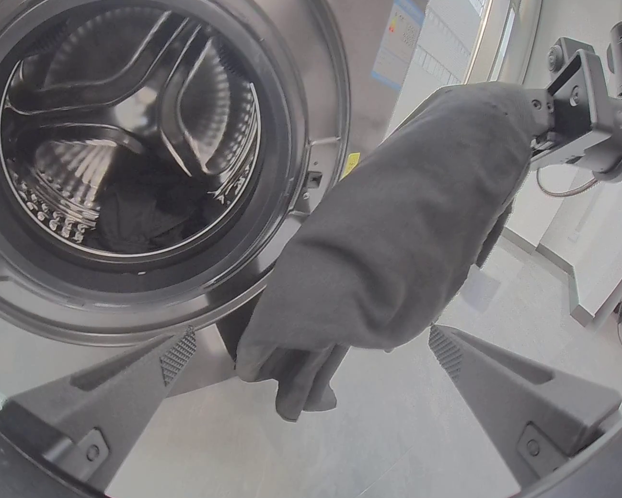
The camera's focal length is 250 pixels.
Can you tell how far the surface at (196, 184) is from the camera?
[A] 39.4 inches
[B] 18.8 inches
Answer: [B]
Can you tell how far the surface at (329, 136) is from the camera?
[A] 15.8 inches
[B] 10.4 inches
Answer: [B]
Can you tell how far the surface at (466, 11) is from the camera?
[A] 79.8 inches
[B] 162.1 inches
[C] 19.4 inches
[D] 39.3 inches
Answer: [D]
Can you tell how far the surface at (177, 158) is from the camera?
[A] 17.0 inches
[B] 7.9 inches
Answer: [A]
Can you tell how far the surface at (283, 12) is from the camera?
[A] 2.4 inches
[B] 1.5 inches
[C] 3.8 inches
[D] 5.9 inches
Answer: [D]
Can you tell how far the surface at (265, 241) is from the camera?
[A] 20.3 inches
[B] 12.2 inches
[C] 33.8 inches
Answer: [B]
